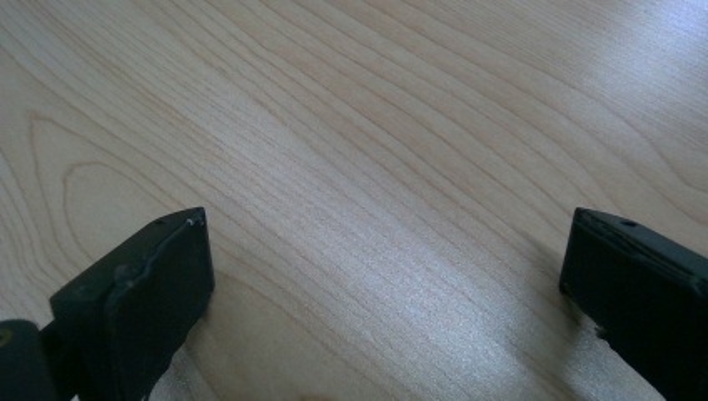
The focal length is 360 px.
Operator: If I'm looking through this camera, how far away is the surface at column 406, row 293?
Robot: 0.097 metres.
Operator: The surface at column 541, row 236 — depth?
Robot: Estimated at 0.104 metres.
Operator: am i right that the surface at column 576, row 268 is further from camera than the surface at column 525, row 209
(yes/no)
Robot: no
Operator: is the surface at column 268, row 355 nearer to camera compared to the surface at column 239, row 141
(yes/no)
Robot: yes
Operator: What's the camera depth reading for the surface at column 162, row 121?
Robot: Its depth is about 0.123 metres.
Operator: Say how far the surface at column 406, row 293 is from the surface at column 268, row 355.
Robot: roughly 0.039 metres
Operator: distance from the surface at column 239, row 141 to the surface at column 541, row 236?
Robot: My estimate is 0.098 metres.
